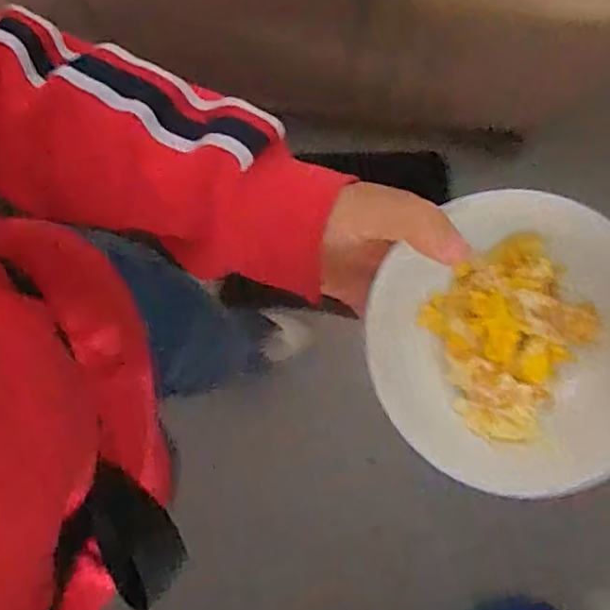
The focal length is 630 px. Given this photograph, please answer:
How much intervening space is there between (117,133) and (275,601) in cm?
127.6

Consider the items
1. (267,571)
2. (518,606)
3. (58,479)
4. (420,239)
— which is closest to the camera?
(420,239)

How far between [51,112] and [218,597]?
1.29 m

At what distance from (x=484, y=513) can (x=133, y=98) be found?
54.29 inches

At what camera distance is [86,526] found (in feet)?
1.28

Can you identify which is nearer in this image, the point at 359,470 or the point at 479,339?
the point at 479,339

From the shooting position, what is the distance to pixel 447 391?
0.32 meters

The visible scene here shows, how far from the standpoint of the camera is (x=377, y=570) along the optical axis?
140.8 cm

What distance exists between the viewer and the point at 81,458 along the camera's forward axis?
0.37 meters

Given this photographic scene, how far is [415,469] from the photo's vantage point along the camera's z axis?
1478 mm

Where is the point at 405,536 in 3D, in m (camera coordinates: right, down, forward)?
(0.213, 0.469, 1.435)

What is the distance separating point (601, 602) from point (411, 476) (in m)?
0.45

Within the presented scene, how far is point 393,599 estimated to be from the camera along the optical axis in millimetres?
1365

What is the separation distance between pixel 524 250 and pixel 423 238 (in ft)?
0.20

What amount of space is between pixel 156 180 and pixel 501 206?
0.16 m

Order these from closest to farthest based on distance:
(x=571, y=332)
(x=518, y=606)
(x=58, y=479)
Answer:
(x=571, y=332), (x=58, y=479), (x=518, y=606)

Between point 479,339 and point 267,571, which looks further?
point 267,571

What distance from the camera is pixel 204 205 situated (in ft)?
0.99

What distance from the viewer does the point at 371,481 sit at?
4.851 ft

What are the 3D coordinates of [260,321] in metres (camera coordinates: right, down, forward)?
(-0.086, 0.020, 1.244)

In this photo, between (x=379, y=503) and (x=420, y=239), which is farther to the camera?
(x=379, y=503)

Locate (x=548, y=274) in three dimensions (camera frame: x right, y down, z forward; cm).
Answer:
(11.7, -1.7, 30.5)

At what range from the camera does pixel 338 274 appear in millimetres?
329
